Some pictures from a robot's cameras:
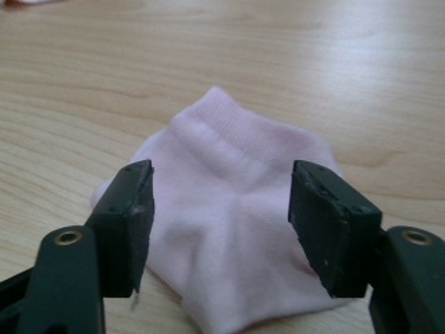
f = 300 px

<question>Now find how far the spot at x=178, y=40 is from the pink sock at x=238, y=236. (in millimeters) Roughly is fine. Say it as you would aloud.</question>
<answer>one hundred fifty-three millimetres</answer>
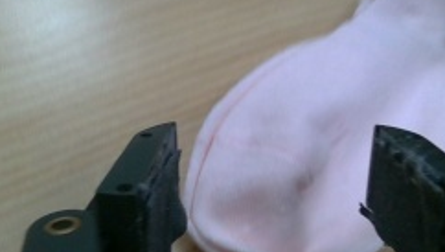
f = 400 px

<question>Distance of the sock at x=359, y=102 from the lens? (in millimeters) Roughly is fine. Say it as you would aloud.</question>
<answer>one hundred sixty-one millimetres</answer>
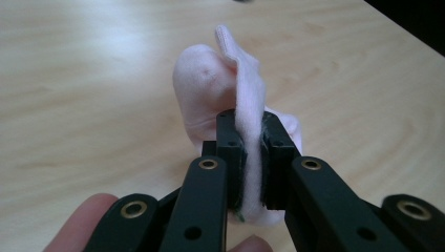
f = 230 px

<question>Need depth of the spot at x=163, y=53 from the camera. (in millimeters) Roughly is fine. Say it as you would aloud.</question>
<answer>two hundred nineteen millimetres</answer>
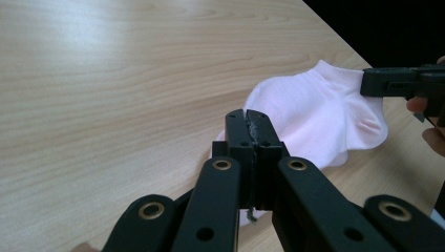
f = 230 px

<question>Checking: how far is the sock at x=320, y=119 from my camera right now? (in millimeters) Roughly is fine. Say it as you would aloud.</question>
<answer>one hundred eighty-three millimetres</answer>
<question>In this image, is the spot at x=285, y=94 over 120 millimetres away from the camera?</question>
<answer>yes</answer>
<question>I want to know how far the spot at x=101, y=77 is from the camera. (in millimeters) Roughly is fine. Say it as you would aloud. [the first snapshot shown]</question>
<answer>one hundred eighty-seven millimetres</answer>
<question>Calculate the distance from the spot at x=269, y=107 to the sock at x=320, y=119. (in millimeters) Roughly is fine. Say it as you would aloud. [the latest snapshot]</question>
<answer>fifty-one millimetres</answer>
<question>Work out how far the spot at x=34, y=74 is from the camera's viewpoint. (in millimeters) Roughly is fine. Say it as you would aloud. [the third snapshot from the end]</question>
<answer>one hundred fifty-one millimetres</answer>
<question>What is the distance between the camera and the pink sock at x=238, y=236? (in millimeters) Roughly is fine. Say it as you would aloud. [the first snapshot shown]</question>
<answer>one hundred six millimetres</answer>
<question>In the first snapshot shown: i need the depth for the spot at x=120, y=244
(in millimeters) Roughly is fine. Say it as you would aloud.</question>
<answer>sixty-five millimetres</answer>
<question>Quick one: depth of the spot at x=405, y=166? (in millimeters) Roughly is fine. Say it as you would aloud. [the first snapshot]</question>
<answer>one hundred forty-seven millimetres</answer>
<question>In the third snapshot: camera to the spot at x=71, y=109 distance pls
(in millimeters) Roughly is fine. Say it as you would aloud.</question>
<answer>one hundred sixty-four millimetres</answer>
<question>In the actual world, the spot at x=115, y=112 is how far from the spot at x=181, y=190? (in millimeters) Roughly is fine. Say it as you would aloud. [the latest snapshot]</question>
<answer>seventy-three millimetres</answer>
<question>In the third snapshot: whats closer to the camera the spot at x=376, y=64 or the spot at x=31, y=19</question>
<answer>the spot at x=31, y=19</answer>
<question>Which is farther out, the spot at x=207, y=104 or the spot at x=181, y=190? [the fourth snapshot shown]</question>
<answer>the spot at x=207, y=104</answer>
